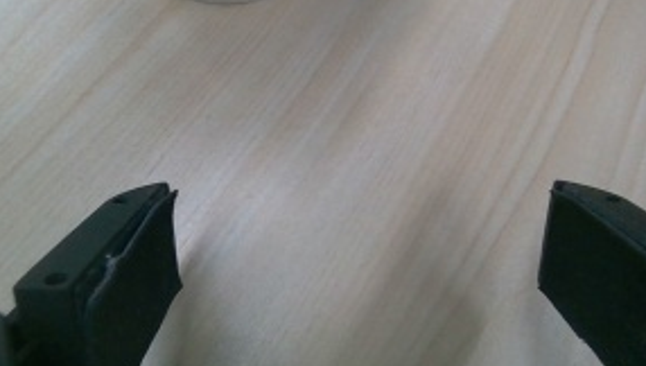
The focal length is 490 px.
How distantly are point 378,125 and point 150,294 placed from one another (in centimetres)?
7.5

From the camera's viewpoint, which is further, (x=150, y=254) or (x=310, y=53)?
(x=310, y=53)

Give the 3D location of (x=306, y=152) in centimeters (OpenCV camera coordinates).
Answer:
(-0.4, -0.8, 12.6)

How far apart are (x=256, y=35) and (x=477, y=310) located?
0.09 m

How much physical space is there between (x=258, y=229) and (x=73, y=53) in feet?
0.23

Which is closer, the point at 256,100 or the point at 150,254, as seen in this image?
the point at 150,254

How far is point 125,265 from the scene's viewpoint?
0.07 meters

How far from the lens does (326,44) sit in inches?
5.51

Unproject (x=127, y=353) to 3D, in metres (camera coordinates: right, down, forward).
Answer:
(-0.028, 0.025, 0.071)

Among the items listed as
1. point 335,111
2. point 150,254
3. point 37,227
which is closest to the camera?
point 150,254

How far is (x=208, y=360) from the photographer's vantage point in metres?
0.10

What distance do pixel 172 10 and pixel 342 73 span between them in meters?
0.05

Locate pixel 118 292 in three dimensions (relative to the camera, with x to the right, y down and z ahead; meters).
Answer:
(-0.028, 0.015, 0.067)

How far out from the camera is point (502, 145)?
0.13 meters

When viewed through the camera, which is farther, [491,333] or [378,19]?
[378,19]

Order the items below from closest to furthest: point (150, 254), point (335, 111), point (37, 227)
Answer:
point (150, 254), point (37, 227), point (335, 111)

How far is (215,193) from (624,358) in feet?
0.29

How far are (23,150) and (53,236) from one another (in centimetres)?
2.4

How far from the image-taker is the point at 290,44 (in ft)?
0.46

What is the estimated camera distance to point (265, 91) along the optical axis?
0.13 metres

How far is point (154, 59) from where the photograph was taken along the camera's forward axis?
0.435ft

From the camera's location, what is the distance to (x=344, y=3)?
0.482 feet

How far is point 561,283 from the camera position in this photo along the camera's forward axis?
8.8cm
